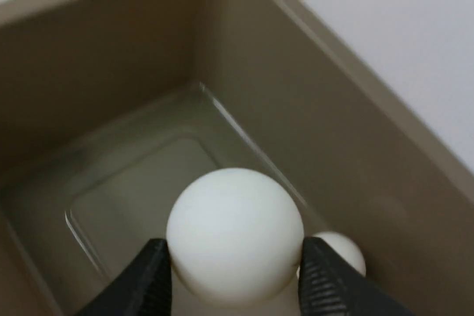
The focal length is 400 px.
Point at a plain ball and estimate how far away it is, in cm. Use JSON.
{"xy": [235, 233], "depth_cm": 10.3}
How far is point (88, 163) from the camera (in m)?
0.244
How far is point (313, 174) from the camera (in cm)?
25.3
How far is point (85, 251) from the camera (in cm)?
22.1
